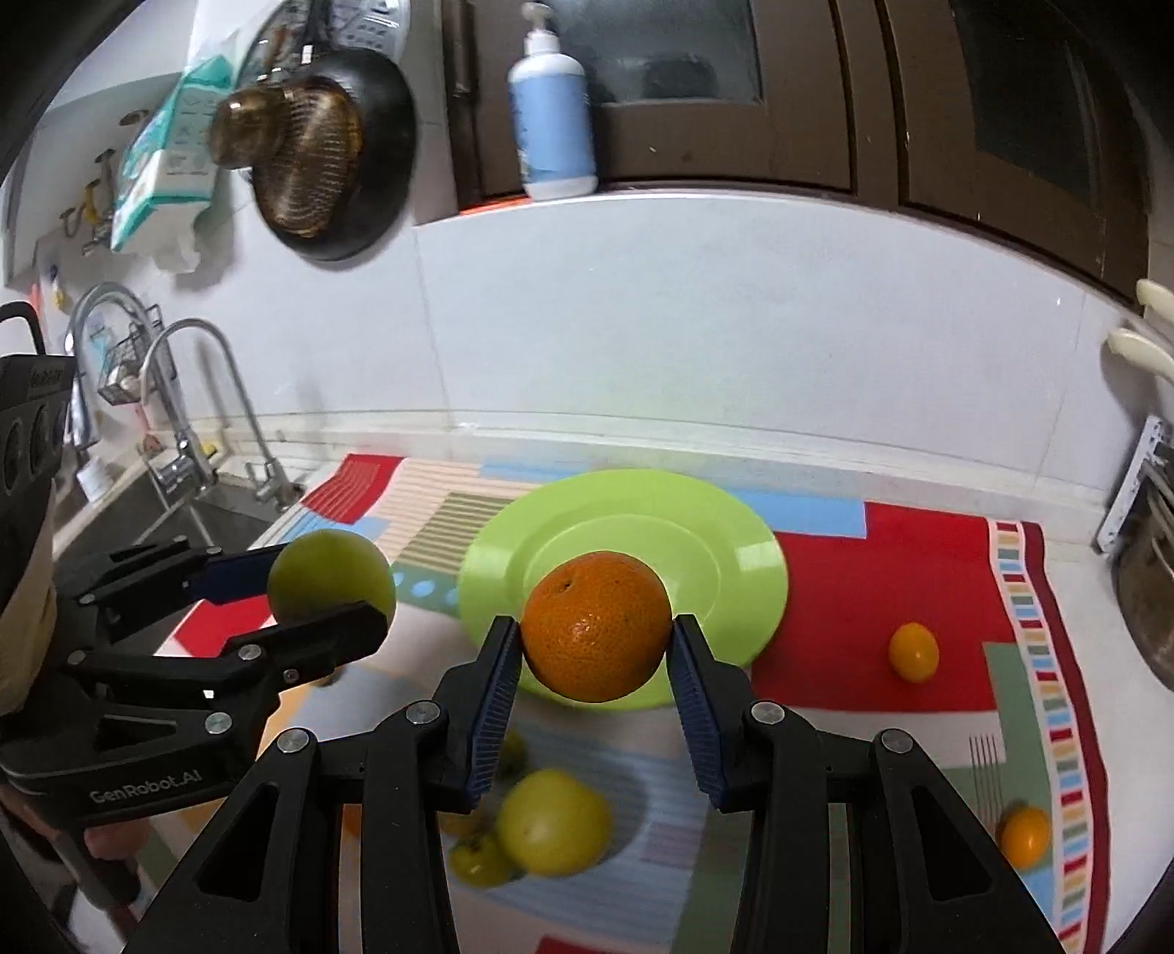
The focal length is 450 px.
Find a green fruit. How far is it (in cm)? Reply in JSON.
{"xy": [552, 823], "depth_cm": 14.4}
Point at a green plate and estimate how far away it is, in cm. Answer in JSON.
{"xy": [719, 561], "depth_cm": 30.1}
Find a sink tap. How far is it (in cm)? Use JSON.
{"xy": [275, 488], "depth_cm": 43.6}
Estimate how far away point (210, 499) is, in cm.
50.6
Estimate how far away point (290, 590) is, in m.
0.124
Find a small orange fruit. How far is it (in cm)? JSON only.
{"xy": [596, 621], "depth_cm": 10.1}
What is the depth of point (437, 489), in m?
0.417
